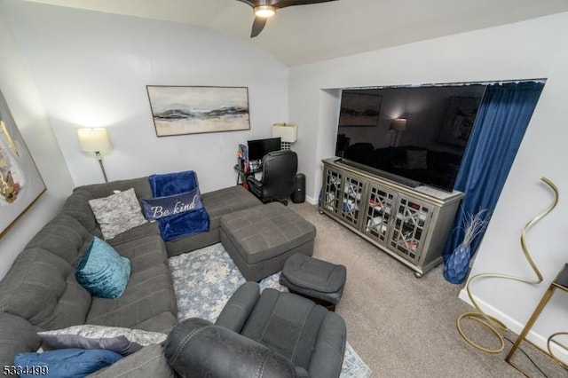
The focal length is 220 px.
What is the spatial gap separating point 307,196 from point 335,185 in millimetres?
912

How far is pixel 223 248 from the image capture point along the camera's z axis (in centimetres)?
262

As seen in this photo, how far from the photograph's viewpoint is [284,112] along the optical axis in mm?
3896

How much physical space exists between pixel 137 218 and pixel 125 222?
0.11m

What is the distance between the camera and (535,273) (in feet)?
4.97

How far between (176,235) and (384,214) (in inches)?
91.6

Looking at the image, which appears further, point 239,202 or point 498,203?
point 239,202

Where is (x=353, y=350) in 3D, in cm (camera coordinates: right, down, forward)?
(50, 116, 158)

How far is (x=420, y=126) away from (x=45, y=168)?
11.9ft

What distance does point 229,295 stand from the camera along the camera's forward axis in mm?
2014

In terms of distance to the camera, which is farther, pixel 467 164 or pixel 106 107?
pixel 106 107

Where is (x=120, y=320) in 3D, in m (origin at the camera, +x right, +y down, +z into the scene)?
(-1.02, 0.82, 1.36)

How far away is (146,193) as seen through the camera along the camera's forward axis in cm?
258

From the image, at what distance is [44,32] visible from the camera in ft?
7.14

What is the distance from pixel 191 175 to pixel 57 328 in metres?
1.97

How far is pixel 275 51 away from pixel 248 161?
1.66 meters

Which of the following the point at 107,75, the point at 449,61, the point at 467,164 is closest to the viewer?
the point at 449,61

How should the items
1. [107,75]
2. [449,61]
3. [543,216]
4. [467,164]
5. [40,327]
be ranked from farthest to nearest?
[107,75] → [467,164] → [449,61] → [543,216] → [40,327]

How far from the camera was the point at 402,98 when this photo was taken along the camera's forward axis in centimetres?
223

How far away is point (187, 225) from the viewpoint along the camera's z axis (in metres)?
2.46

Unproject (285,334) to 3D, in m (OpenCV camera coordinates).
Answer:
(0.01, 0.87, 1.31)

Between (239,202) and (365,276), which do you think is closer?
(365,276)

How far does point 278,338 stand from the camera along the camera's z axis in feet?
4.25
